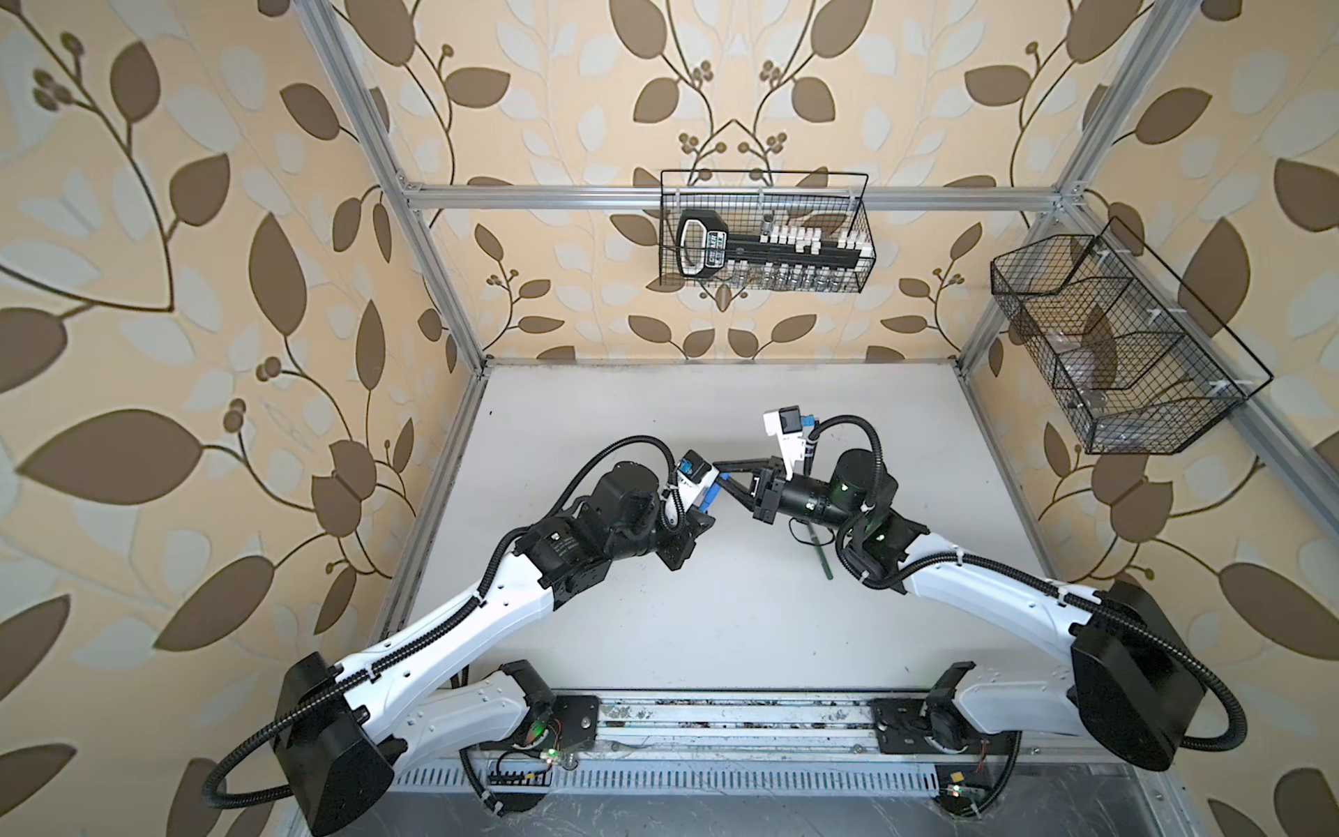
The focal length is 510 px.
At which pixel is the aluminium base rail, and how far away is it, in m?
(638, 745), 0.737 m
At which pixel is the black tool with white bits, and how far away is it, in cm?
(798, 242), 83.2 cm
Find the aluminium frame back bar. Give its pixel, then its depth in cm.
(821, 197), 91.5 cm
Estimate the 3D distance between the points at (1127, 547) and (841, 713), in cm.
52.3
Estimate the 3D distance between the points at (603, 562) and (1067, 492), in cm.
87.7
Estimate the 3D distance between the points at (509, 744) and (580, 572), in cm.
29.0
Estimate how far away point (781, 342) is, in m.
1.216
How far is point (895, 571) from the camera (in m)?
0.577
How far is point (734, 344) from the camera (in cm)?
122.2
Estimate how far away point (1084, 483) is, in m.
0.894
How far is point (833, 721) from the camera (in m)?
0.761
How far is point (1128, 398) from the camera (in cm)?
75.5
